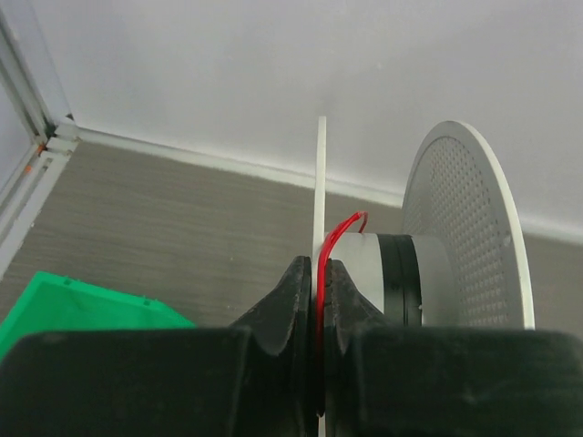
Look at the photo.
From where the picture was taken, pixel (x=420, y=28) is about 45.8 centimeters away.
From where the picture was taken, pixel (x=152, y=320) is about 48.2 centimeters away.
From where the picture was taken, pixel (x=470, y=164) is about 15.7 centimeters away.
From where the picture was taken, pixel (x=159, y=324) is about 48.4 centimeters away.
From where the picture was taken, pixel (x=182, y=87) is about 58.1 centimeters away.
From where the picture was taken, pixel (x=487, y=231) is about 13.9 centimeters away.
